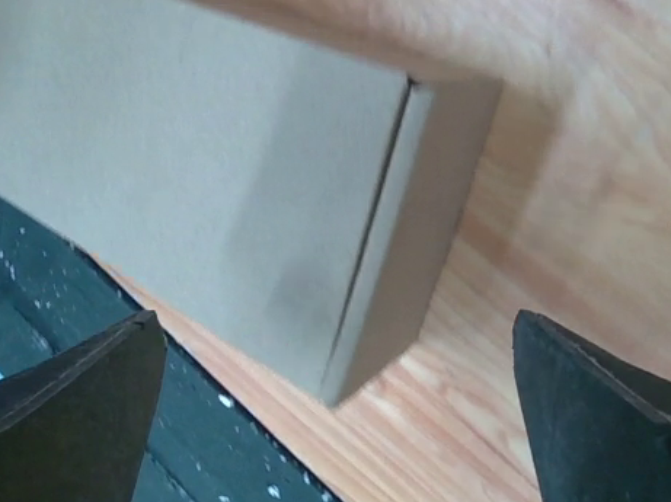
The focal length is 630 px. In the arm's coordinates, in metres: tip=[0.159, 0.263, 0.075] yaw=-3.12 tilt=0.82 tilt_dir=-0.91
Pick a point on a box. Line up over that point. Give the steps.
Box: pixel (237, 157)
Going straight down, the gripper lands at: (342, 309)
Offset right in the picture ≈ -0.032 m
Offset up in the picture ≈ 0.037 m
Picture right, in the arm's axes = (cos(yaw), sin(yaw)) = (cos(-3.12), sin(-3.12)) = (-1.000, -0.022)
Picture up, in the arm's axes = (-sin(yaw), cos(yaw)) = (0.022, -1.000)
Move = offset right * picture right + offset up * picture up = -0.032 * (-1.000, -0.022) + 0.037 * (0.022, -1.000) = (0.033, -0.036) m
New position = tip + move = (0.159, 0.263) + (0.033, -0.036) = (0.192, 0.227) m
Length of the move = sqrt(0.033^2 + (-0.036)^2) = 0.049 m
Lined up already (within 0.02 m)? 0.049 >= 0.02, so no
